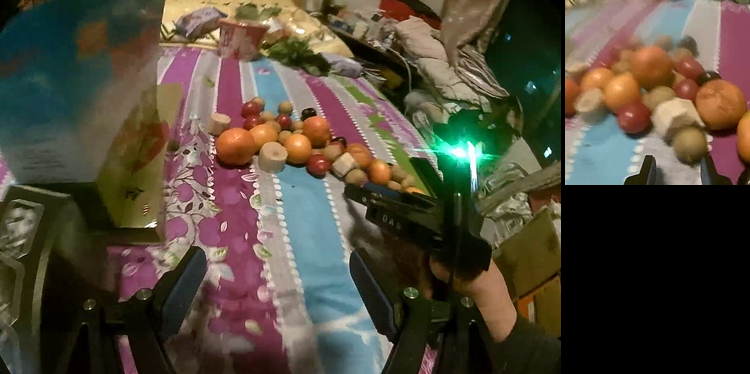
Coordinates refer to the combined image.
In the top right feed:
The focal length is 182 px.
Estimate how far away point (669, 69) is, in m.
0.155
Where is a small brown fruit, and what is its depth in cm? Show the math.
Position in the image: (689, 145)
Endpoints: (674, 153), (706, 138)
Apparent span = √((706 - 674)² + (153 - 138)²) = 35 px
Physical span ≈ 2.5 cm
Distance from the camera = focal length · physical span / apparent span = 182 · 2.5 / 35 = 13.0 cm
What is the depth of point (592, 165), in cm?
14.0
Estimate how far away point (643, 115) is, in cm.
14.2
